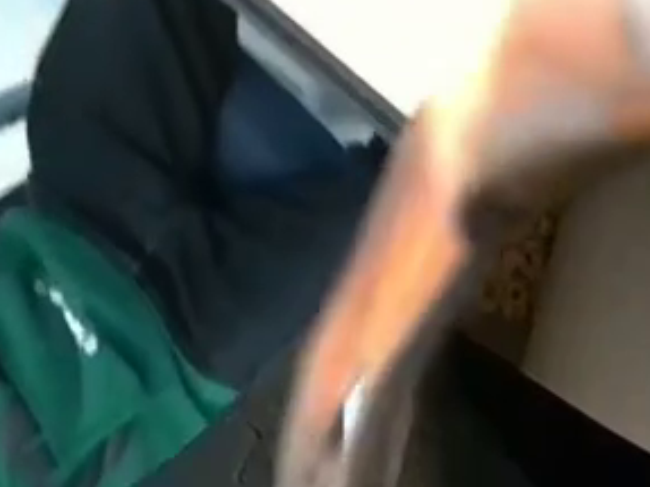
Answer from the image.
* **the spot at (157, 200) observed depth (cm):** 81.3
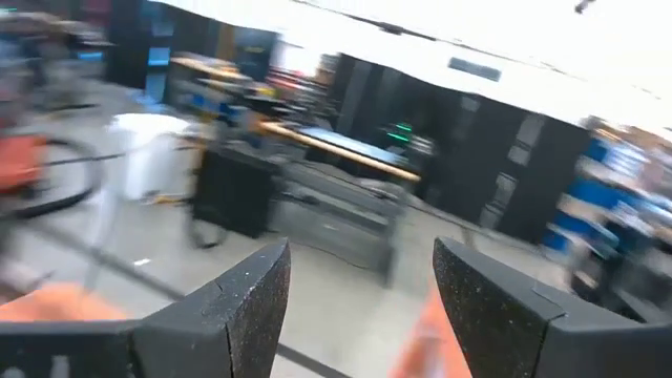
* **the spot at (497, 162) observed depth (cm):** 368.4
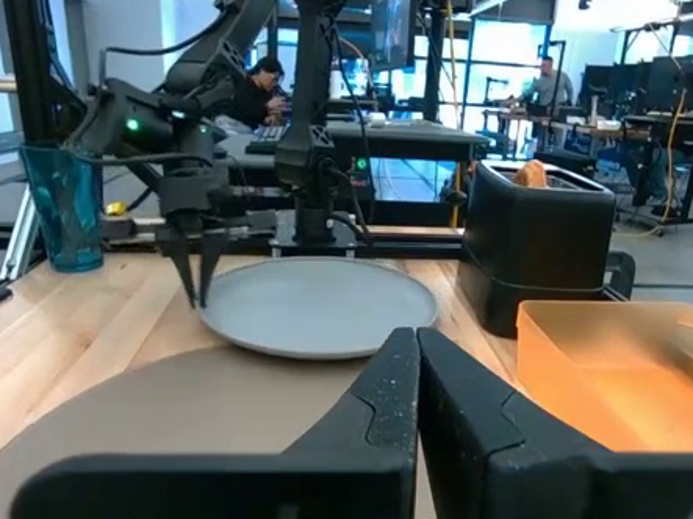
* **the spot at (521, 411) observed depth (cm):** 6.6
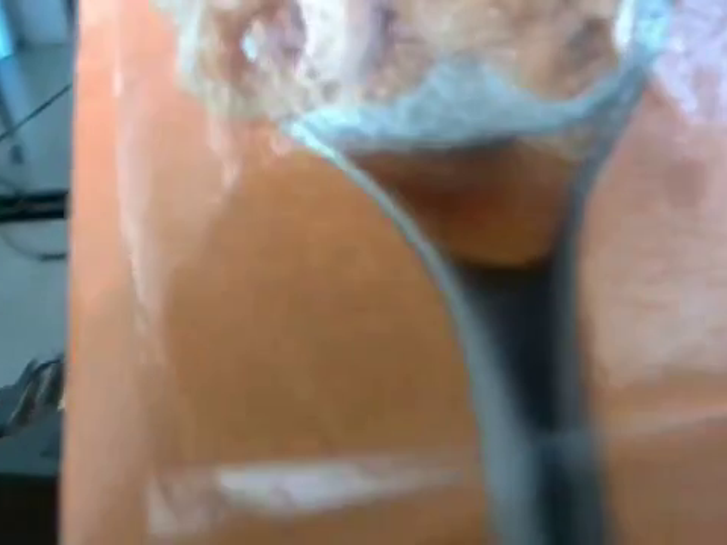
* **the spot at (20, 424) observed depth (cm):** 33.4
